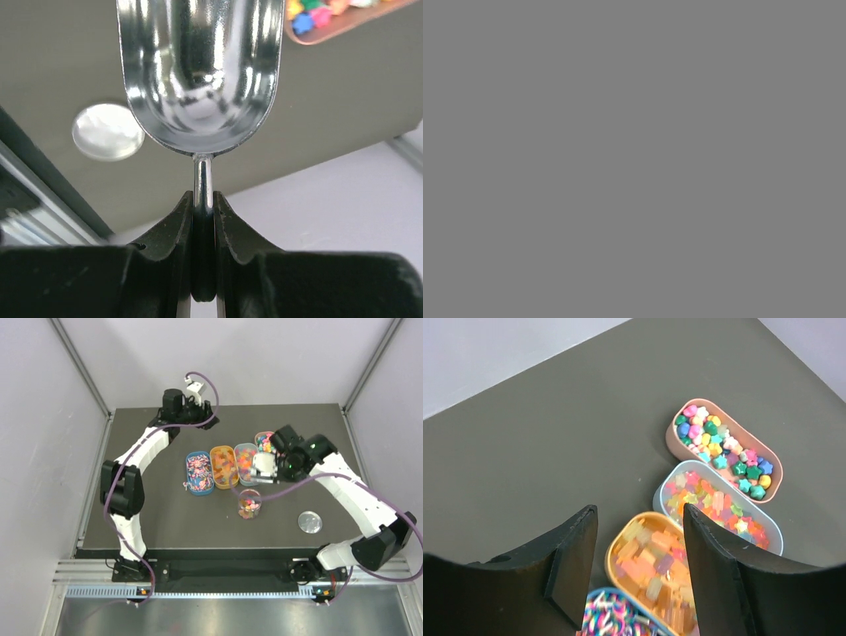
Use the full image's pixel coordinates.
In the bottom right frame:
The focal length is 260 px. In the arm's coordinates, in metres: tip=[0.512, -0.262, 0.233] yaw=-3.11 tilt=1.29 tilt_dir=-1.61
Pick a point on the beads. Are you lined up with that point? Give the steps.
Beads: pixel (727, 446)
Spot straight below the gripper: (607, 550)
Offset right in the image ~ 0.188 m
Offset up in the image ~ 0.170 m
Image right, in the arm's axes = (cos(yaw), sin(yaw)) = (cos(-3.11), sin(-3.11)) = (-1.000, -0.032)
Image up, in the arm's axes = (-sin(yaw), cos(yaw)) = (0.032, -1.000)
Move = offset right * image right + offset up * image up = 0.188 * (-1.000, -0.032) + 0.170 * (0.032, -1.000) = (-0.183, -0.176) m
Target = tip + move = (0.512, -0.262) + (-0.183, -0.176) = (0.329, -0.438) m
Length of the move = sqrt((-0.183)**2 + (-0.176)**2) = 0.254 m
Lined up (within 0.02 m)? 0.254 >= 0.02, so no
